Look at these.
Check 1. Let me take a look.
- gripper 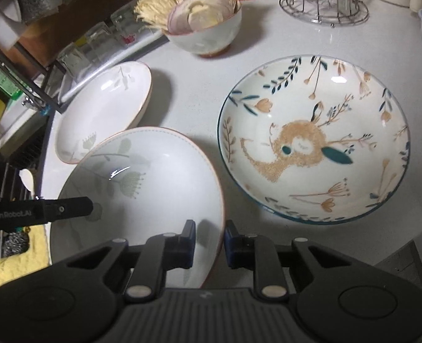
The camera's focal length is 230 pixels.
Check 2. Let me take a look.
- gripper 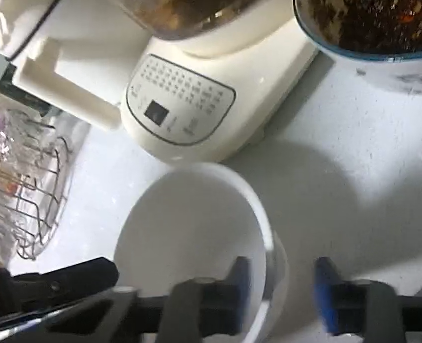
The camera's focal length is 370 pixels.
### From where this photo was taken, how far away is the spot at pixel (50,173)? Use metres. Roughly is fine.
0.43

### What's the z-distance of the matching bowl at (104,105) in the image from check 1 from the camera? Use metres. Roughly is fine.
0.34

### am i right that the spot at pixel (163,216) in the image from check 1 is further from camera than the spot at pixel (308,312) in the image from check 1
Yes

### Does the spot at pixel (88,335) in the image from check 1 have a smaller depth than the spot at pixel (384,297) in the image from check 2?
Yes

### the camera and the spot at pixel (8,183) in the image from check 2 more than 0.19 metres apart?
Yes

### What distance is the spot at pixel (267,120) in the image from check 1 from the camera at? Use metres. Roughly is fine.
0.22

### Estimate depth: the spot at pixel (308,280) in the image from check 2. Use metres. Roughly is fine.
0.19

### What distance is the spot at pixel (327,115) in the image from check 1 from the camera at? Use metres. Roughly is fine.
0.21

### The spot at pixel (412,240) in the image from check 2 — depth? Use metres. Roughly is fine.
0.16

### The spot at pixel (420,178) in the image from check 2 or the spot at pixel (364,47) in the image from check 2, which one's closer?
spot at pixel (420,178) in the image from check 2

